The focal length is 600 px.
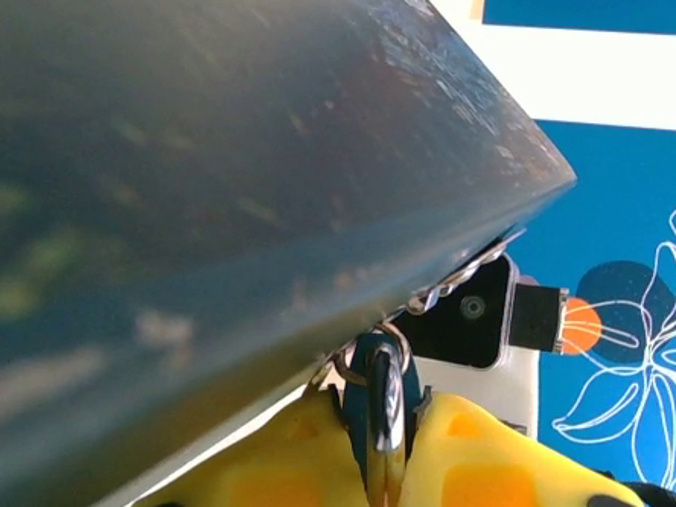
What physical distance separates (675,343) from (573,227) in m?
0.162

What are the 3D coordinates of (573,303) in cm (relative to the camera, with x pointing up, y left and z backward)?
(-5.5, -26.0, -65.1)

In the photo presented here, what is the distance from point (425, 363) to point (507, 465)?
145 millimetres

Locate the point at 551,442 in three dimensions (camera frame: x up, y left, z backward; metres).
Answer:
(-0.204, -0.232, -0.648)

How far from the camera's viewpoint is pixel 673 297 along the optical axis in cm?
62.6

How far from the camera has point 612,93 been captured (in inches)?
25.84

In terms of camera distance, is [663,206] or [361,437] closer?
[361,437]

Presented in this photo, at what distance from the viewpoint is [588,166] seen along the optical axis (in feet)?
2.155

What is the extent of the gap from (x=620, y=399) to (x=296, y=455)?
650 mm

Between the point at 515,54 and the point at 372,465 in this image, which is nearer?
the point at 372,465

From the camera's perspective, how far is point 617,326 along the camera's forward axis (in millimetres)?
638

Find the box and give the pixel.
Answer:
(163, 121)

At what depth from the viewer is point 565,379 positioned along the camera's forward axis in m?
0.648

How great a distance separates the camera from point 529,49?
68.1 cm

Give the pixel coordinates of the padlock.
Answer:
[382, 382]

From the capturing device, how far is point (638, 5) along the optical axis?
0.655m

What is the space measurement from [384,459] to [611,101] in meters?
0.685

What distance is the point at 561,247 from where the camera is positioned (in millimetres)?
657

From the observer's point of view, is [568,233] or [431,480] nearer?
[431,480]
